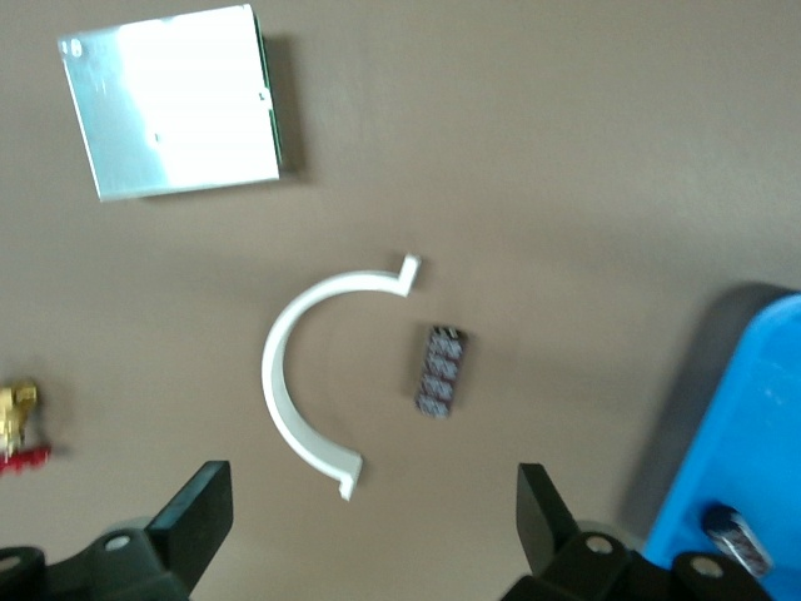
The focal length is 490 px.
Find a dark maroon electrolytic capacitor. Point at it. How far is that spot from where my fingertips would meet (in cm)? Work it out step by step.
Where the fingertips would meet: pixel (374, 489), depth ≈ 16.4 cm
Dark maroon electrolytic capacitor: pixel (446, 347), depth ≈ 33.8 cm
Forward = object depth - fingertip depth = 33.8 - 16.4 = 17.4 cm
Right of the fingertips ≈ 3.9 cm
Down from the fingertips ≈ -3.3 cm
Straight-line distance = √(forward² + right² + down²) = √(17.4² + 3.9² + (-3.3)²) = 18.1 cm
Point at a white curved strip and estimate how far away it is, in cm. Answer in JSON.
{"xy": [338, 462], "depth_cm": 38.5}
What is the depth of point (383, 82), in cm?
32.3
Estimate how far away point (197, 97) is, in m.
0.301
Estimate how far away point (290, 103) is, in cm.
33.2
